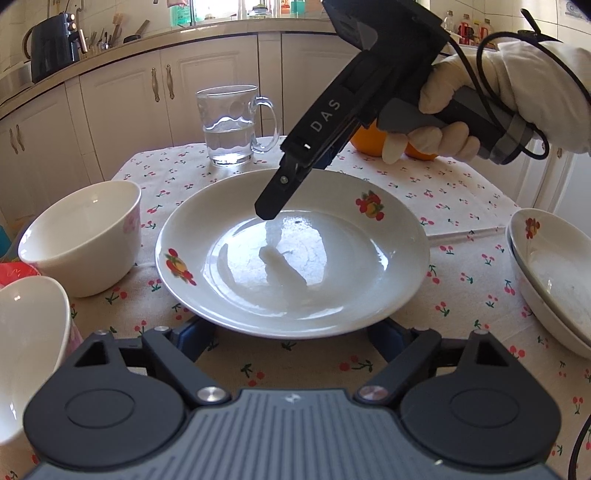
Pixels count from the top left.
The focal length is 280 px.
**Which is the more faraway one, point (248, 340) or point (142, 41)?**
My answer is point (142, 41).

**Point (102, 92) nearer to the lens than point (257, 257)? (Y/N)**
N

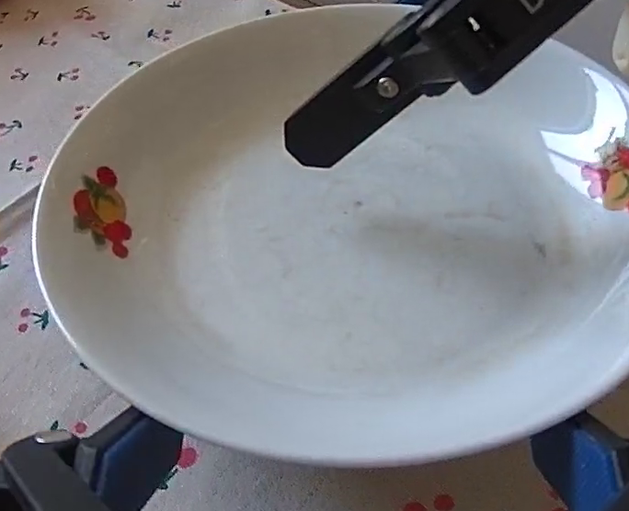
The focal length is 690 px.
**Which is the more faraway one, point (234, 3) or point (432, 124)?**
My answer is point (234, 3).

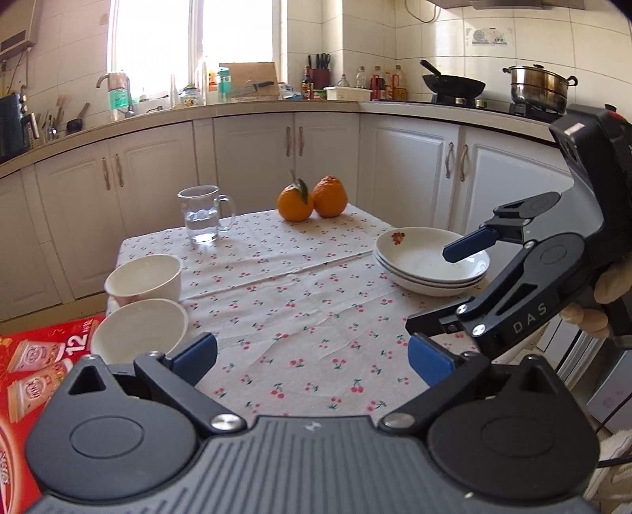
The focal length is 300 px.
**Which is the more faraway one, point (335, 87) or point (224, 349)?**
My answer is point (335, 87).

